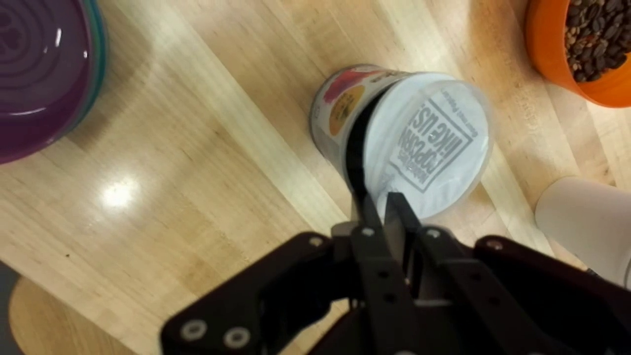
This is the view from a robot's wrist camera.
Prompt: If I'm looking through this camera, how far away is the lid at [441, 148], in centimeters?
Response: 17.7 centimeters or so.

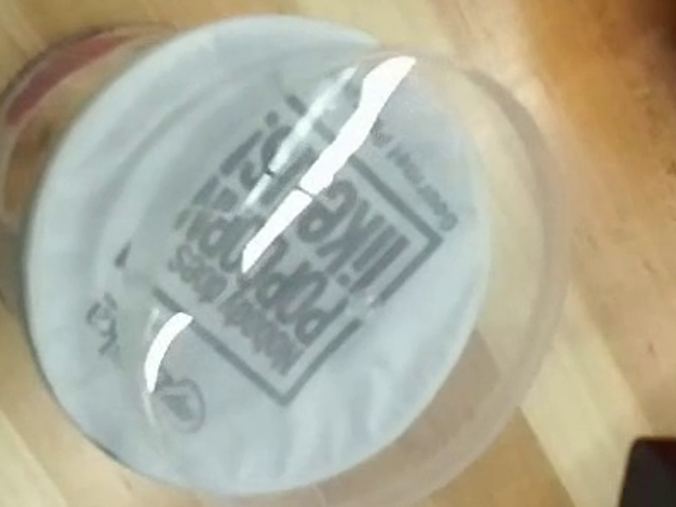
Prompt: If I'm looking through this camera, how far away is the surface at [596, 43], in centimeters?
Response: 31.4 centimeters or so.

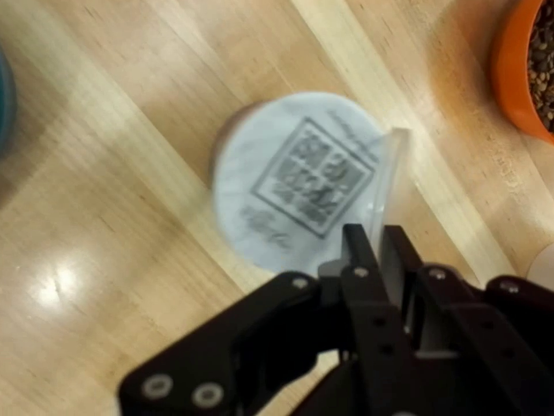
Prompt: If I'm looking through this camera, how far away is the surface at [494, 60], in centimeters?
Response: 25.5 centimeters or so.

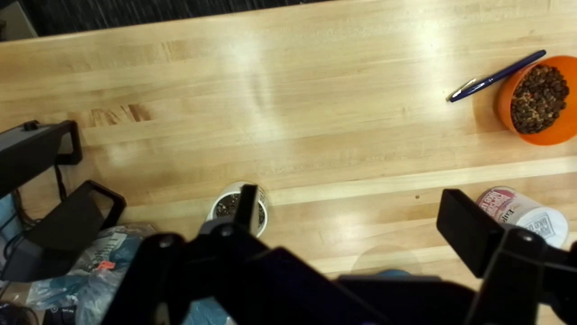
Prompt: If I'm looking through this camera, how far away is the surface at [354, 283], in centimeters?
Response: 9.2 centimeters or so.

